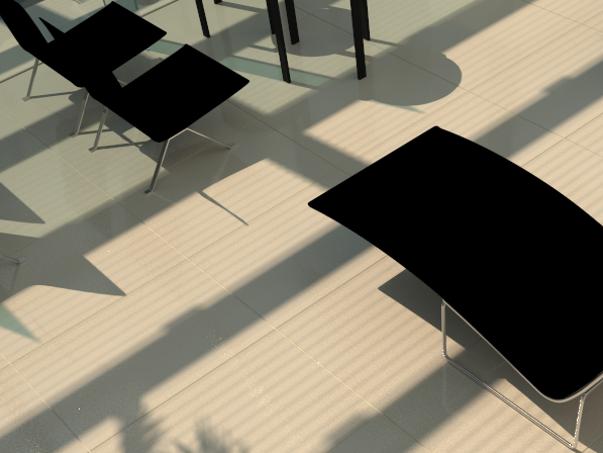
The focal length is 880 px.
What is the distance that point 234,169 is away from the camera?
19.1 ft

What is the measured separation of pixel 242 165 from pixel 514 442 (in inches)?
107

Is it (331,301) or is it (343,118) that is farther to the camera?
(343,118)

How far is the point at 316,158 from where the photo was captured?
228 inches

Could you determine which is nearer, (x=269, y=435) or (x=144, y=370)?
(x=269, y=435)

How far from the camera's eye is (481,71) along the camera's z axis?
633 centimetres

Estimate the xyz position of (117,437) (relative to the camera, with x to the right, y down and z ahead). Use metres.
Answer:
(-0.89, 0.99, 4.20)

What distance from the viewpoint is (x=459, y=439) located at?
389cm

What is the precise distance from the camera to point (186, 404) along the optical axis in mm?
4300

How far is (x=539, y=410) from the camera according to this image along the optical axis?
13.0 feet

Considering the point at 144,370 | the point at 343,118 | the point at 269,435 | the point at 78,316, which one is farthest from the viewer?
the point at 343,118

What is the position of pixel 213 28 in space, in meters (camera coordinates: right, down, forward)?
(-0.64, -1.42, 7.28)

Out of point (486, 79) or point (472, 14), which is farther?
point (472, 14)

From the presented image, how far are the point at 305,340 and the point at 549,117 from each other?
2358 mm

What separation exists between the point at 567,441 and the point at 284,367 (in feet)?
4.74

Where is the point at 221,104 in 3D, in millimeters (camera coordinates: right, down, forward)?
(-530, -786, 6426)

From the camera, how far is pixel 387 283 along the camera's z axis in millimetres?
4793

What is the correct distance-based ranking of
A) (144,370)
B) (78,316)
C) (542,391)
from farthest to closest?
(78,316)
(144,370)
(542,391)

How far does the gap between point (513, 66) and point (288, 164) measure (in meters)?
1.75

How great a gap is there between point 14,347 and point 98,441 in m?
0.89

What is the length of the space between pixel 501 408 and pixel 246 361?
1.31 metres

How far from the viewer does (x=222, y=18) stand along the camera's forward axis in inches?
291

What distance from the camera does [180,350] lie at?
15.1 ft
